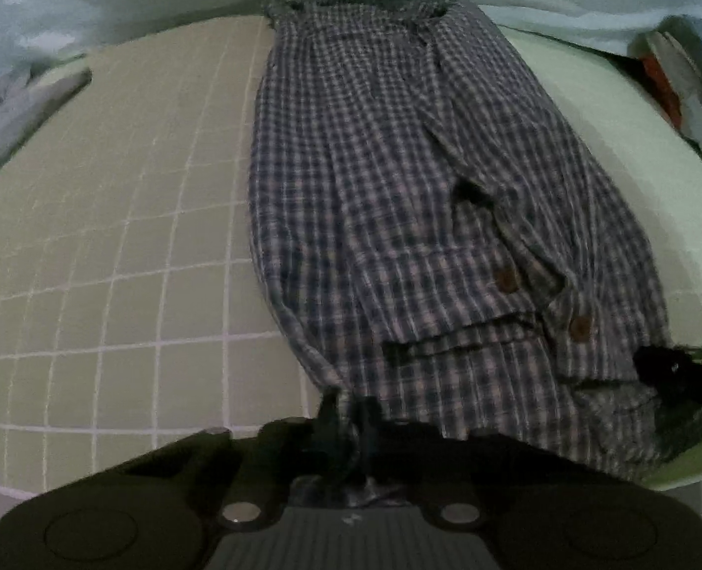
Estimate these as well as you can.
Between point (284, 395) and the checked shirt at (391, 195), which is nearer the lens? Point (284, 395) is in front.
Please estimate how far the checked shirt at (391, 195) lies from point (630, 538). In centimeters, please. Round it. My estimate is 19 centimeters.
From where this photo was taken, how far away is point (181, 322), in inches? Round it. Point (181, 322) sits about 7 inches away.
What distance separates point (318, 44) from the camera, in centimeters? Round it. Around 30 centimeters.
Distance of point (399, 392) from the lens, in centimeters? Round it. Roughly 16 centimeters.
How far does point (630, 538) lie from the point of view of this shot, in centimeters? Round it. It's about 4 centimeters away.
